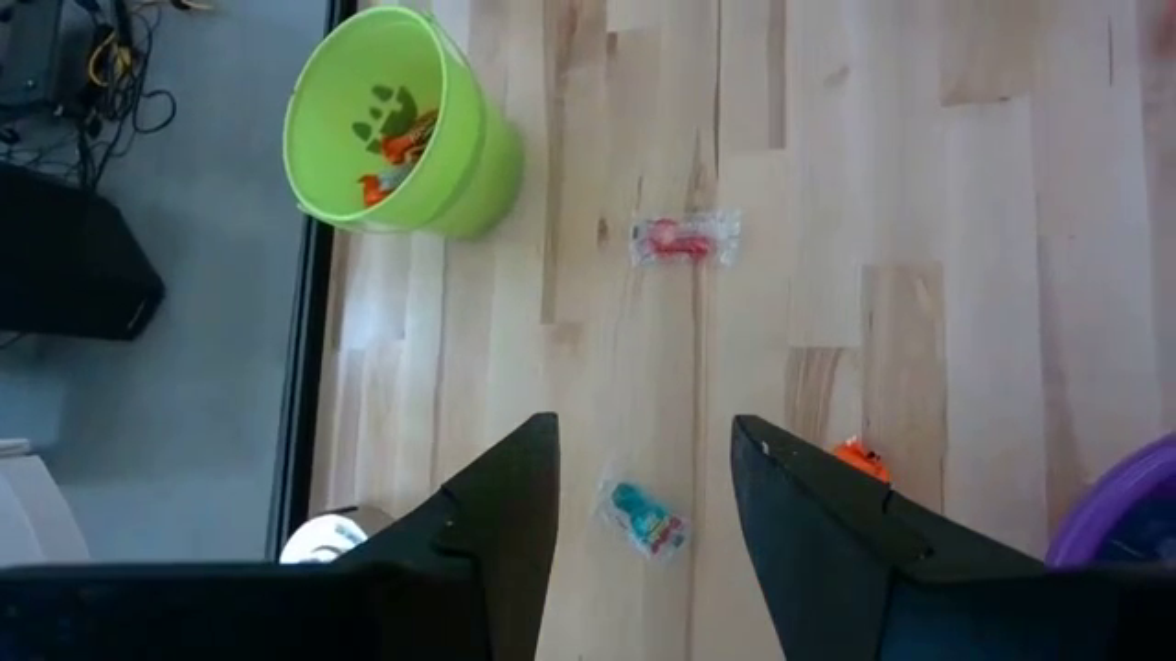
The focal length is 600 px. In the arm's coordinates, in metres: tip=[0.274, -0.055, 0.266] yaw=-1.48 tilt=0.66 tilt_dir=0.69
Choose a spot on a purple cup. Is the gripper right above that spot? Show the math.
Purple cup: pixel (1123, 518)
Spot straight below the gripper: (797, 443)
Offset right in the image ~ 0.111 m
Offset up in the image ~ -0.025 m
Image right, in the arm's axes = (cos(yaw), sin(yaw)) = (cos(-1.48), sin(-1.48)) = (0.091, -0.996)
Image up, in the arm's axes = (-sin(yaw), cos(yaw)) = (0.996, 0.091)
Move = offset right * image right + offset up * image up = 0.111 * (0.091, -0.996) + (-0.025) * (0.996, 0.091) = (-0.015, -0.113) m
New position = tip + move = (0.274, -0.055) + (-0.015, -0.113) = (0.259, -0.168) m
Distance to move = sqrt((-0.015)**2 + (-0.113)**2) = 0.114 m
Lined up (within 0.02 m)? 0.114 >= 0.02, so no
